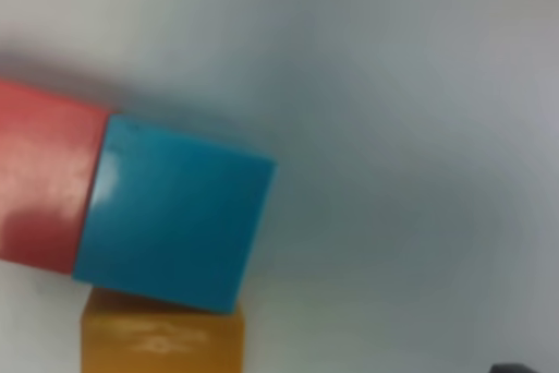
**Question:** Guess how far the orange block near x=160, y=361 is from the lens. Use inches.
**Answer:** 6

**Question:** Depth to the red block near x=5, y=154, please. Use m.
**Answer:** 0.15

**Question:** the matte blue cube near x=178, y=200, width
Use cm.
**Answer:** 4

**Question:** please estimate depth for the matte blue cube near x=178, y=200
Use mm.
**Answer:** 152

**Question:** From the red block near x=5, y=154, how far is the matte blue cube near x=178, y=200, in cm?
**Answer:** 4

